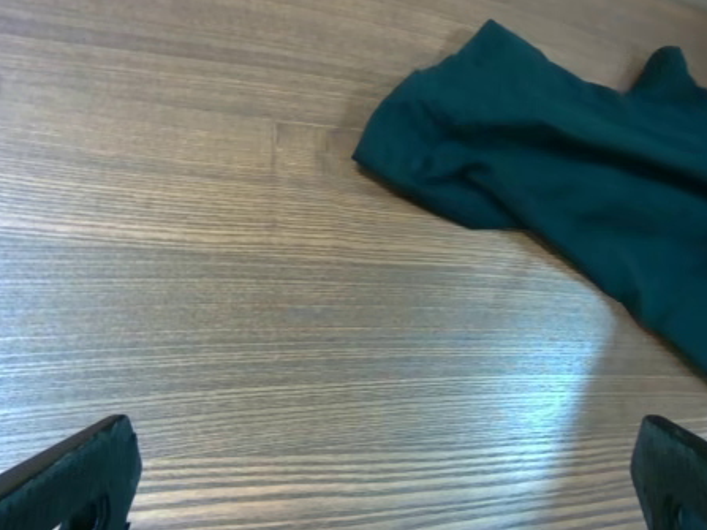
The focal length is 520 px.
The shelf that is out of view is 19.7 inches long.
How far ahead of the fingertips is the black garment at pixel 642,195, measured along the gripper's pointing direction?

36.9 cm.

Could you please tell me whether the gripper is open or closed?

The gripper is open, with its two fingers wide apart.

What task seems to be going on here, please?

The robot seems to be getting ready to handle or fold a dark teal cloth, though the exact task isn't certain.

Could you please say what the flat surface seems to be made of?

Wood, or a wood-look material

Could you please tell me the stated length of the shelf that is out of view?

19.7 inches

Which side would I find the black garment at pixel 642,195 on relative to my fingers, left or right?

Right.

